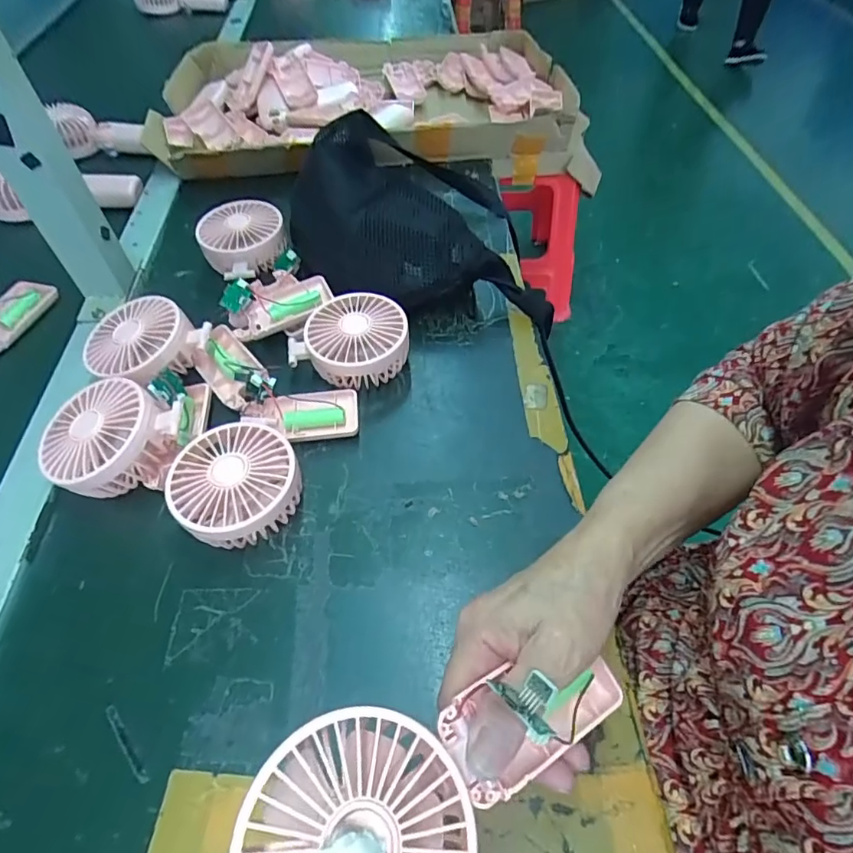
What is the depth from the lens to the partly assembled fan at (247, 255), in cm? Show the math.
Opposite edges: (232, 201), (291, 332)
Physical size across the view ≈ 14.2 cm
Apparent size = √((291 − 232)² + (332 − 201)²) = 144 px
Focal length ≈ 520 px
Depth = focal length × physical size ÷ apparent size = 520 × 14.2 ÷ 144 = 51.3 cm
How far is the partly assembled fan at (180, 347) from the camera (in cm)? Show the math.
Opposite edges: (87, 338), (274, 382)
Physical size across the view ≈ 16.4 cm
Apparent size = √((274 − 87)² + (382 − 338)²) = 192 px
Depth = focal length × physical size ÷ apparent size = 520 × 16.4 ÷ 192 = 44.4 cm
